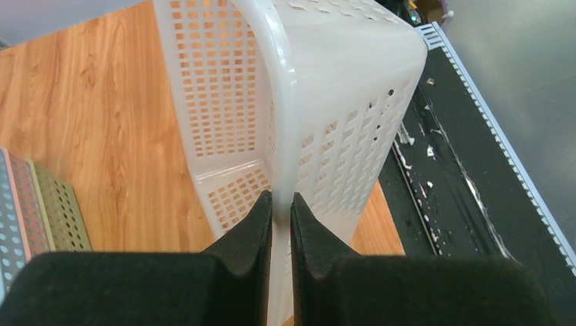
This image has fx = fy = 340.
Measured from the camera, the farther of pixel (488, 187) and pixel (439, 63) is pixel (439, 63).
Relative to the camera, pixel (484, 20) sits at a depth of 49 centimeters.
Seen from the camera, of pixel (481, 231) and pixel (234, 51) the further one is pixel (481, 231).
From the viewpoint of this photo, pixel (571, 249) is 35 centimeters away.
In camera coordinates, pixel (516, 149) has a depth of 41 centimeters.
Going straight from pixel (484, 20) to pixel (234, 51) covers 42 centimeters.
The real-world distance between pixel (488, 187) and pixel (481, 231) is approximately 5 centimeters.
